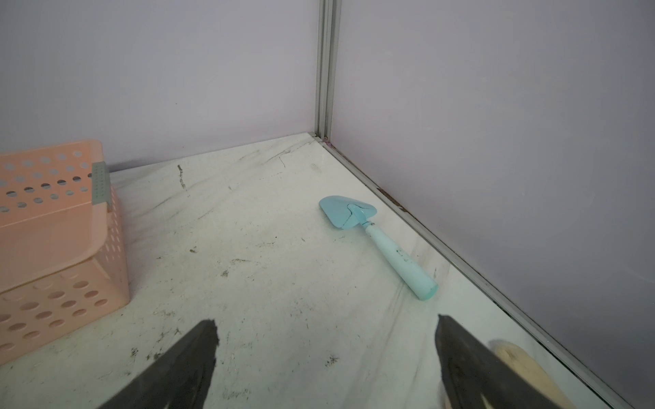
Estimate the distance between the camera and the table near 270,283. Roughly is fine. Around 26 cm.
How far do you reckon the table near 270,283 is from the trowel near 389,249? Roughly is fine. Somewhere around 15 cm.
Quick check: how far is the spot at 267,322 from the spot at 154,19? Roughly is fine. Best guess: 43 cm.
